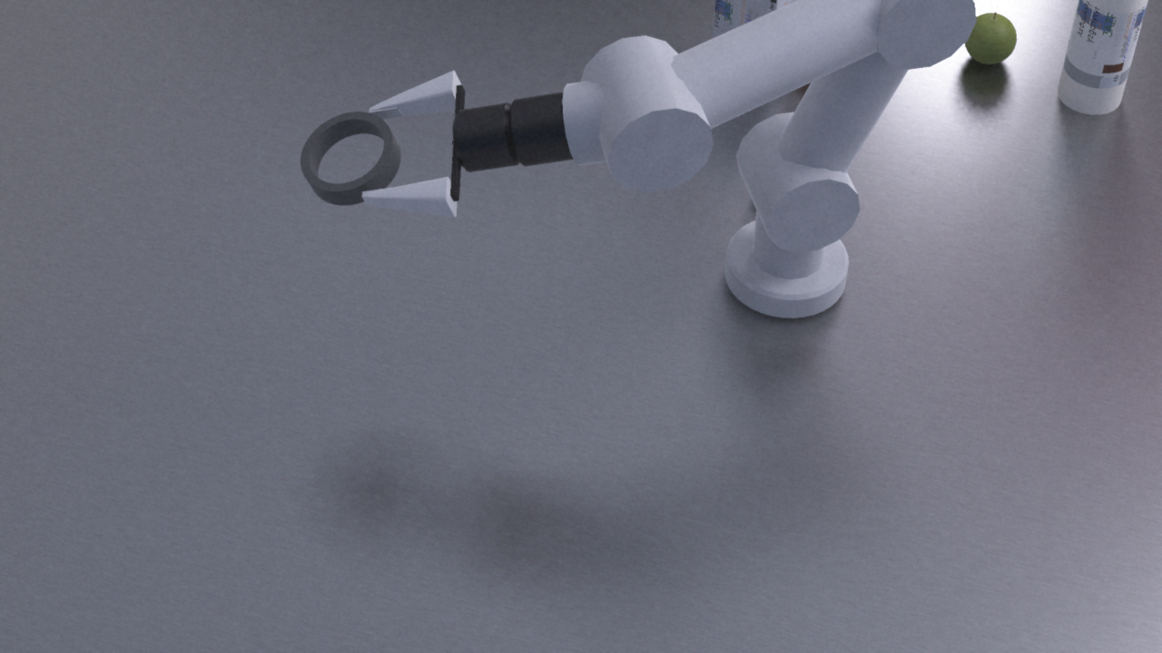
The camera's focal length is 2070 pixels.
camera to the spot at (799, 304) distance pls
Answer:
220 centimeters
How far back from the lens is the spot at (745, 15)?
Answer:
244 centimeters
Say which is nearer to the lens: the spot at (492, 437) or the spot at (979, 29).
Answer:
the spot at (492, 437)
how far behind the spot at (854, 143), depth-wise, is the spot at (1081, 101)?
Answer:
37 centimeters
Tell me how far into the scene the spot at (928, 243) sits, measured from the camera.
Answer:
231 centimeters
